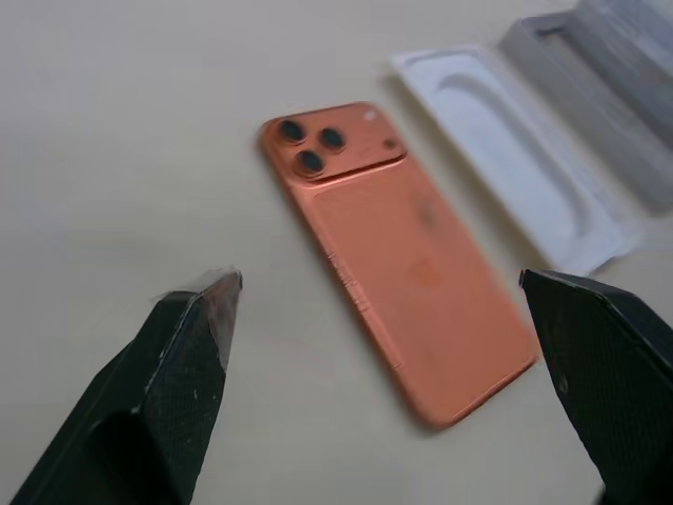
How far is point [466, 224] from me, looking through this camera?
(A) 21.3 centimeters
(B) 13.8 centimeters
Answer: (A)
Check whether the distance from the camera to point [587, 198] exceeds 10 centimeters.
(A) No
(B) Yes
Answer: (B)
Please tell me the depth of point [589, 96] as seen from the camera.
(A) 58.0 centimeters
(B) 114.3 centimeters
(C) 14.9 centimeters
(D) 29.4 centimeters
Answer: (D)
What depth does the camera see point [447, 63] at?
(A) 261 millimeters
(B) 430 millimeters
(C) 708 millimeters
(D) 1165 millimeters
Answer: (A)
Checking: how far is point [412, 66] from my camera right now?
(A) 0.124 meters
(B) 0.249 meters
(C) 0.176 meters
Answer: (B)
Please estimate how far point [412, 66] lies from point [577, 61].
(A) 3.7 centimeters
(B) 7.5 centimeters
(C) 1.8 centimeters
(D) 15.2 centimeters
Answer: (D)
